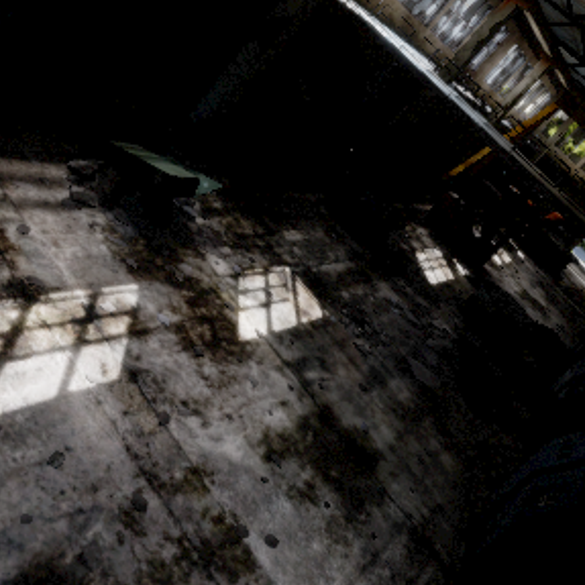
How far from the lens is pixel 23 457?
616 cm

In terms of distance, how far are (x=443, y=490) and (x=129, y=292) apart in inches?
218

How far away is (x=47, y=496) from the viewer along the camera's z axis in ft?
19.9

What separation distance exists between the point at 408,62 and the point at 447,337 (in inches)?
271

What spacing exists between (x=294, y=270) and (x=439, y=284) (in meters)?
6.95

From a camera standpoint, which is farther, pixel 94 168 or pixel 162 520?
pixel 94 168

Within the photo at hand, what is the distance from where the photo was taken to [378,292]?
570 inches

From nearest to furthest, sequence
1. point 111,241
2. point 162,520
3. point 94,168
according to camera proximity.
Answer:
1. point 162,520
2. point 111,241
3. point 94,168

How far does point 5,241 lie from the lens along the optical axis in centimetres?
783

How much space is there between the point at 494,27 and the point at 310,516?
18.1 meters

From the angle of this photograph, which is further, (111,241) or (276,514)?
(111,241)

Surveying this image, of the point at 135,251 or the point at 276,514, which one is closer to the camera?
the point at 276,514

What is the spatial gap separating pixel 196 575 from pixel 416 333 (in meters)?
8.68

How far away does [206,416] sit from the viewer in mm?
8021

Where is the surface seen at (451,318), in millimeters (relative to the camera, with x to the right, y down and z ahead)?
(4085, 604, 16534)

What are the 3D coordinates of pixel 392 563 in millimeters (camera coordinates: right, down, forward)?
(1245, 3114, 8333)

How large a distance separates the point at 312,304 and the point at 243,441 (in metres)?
4.14

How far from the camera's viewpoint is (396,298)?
14966 millimetres

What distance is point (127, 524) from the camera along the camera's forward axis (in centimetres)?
638

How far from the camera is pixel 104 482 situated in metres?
6.53

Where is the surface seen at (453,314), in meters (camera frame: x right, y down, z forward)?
(4.24, 0.52, 16.92)

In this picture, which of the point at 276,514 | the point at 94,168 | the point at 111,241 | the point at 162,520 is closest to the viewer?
the point at 162,520

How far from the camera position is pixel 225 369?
8.87 m
